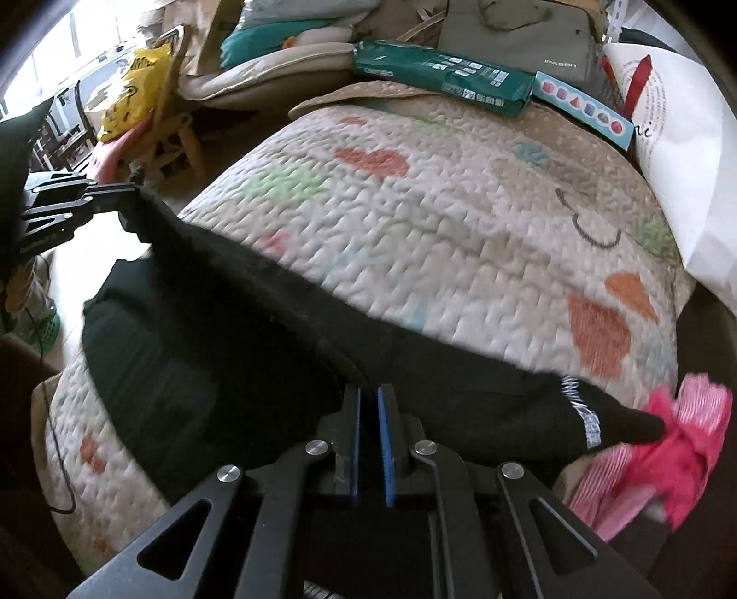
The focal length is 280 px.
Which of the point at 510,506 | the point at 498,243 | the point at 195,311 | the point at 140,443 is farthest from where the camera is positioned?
the point at 498,243

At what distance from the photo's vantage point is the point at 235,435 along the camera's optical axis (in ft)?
0.542

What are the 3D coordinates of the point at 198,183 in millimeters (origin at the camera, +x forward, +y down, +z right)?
(805, -480, -595)

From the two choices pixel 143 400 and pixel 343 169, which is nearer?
pixel 143 400

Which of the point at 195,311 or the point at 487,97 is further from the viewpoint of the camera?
the point at 487,97

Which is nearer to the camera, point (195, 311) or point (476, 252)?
point (195, 311)

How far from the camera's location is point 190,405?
0.173 metres

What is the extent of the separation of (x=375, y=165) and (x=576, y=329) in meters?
0.288

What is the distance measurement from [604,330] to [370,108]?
48.8 cm

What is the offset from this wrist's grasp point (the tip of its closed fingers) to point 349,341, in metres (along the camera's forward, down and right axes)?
(0.075, -0.019, -0.012)

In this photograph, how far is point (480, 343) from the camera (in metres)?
0.221

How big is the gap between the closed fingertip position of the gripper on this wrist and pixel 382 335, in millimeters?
87

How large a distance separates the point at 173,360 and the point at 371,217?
228mm

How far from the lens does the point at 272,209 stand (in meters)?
0.275

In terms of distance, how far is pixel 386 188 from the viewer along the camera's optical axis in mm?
278

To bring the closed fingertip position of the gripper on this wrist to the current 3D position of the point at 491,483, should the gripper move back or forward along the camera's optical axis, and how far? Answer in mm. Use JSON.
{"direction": "back", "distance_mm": 66}

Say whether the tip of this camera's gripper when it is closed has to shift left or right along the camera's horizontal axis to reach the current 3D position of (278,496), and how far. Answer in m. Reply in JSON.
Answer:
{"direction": "left", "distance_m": 0.022}

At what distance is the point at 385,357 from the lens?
0.649 ft

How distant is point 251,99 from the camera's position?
436 millimetres

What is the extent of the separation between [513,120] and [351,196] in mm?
321

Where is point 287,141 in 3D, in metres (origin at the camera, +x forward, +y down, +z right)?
(0.343, -0.254, -0.112)

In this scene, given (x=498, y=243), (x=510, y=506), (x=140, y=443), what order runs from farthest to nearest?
(x=498, y=243)
(x=140, y=443)
(x=510, y=506)

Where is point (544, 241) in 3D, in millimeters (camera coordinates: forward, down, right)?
(259, -84, 198)

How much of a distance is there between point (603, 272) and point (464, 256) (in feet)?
0.606

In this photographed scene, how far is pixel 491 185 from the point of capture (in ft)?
0.978

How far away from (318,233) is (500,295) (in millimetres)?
181

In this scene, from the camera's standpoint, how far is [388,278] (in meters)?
0.247
